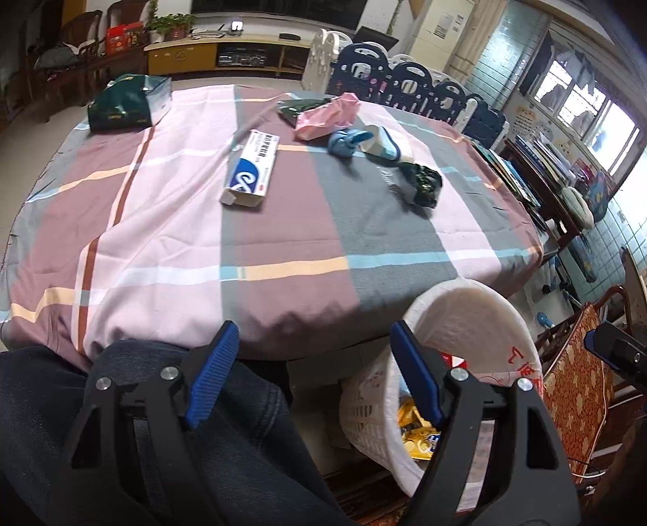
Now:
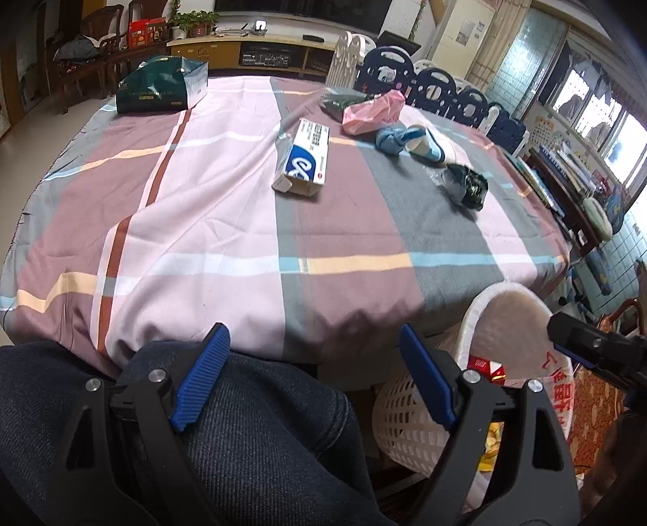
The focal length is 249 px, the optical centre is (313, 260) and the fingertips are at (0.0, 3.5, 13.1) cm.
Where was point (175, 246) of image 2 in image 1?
[134, 261]
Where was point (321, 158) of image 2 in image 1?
[265, 169]
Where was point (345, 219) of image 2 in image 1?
[286, 227]
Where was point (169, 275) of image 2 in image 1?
[130, 286]
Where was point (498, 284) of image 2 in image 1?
[448, 282]
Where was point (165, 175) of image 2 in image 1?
[129, 195]
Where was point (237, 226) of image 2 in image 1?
[185, 241]
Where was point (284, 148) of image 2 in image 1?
[235, 160]
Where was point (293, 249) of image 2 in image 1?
[234, 259]
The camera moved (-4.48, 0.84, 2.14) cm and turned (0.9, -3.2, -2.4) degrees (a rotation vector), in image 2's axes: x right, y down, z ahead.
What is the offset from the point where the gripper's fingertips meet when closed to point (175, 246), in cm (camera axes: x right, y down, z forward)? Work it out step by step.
Same point in image 1: (134, 261)
Lens distortion: too large to triangulate
Estimated depth ≈ 16.4 cm
Right of the camera ≈ -10.1 cm
Down from the camera ≈ -1.0 cm
Offset = (right, down, depth) - fingertips = (-10.1, -1.0, 16.4) - (0.0, 3.5, 13.1) = (-10.1, -4.5, 3.3) cm
Would the fingertips close on that exact spot? no
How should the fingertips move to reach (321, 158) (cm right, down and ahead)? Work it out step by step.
Same point in image 1: (265, 169)
Lens distortion: too large to triangulate
Estimated depth ≈ 25.3 cm
Right of the camera ≈ 0.9 cm
Down from the camera ≈ -11.0 cm
Offset = (right, down, depth) - fingertips = (0.9, -11.0, 25.3) - (0.0, 3.5, 13.1) = (0.9, -14.5, 12.2) cm
Would the fingertips close on that exact spot? no
